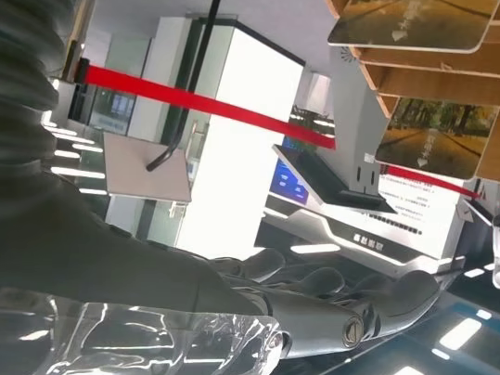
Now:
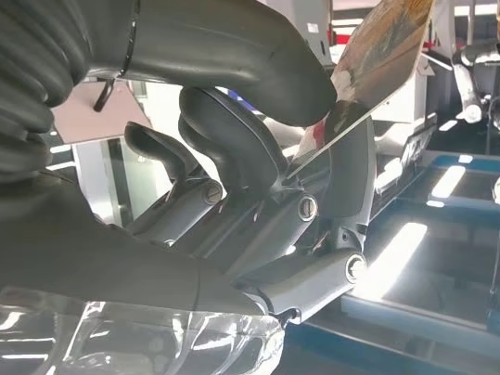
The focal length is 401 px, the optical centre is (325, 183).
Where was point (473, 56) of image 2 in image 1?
out of view
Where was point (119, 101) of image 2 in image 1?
[171, 167]
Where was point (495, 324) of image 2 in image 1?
out of view
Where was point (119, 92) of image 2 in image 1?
[175, 158]
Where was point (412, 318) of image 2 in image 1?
out of view
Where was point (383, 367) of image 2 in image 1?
out of view
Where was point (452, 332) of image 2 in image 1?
out of view
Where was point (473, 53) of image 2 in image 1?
out of view
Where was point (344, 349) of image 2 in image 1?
out of view
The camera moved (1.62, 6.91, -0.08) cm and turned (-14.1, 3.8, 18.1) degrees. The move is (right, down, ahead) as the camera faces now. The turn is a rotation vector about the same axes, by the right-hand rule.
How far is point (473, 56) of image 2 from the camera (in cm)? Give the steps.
Match in image 1: out of view, so can't triangulate
Estimated depth ≈ 197.8 cm
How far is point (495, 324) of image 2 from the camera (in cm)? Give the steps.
Match in image 1: out of view, so can't triangulate
Estimated depth ≈ 203.4 cm
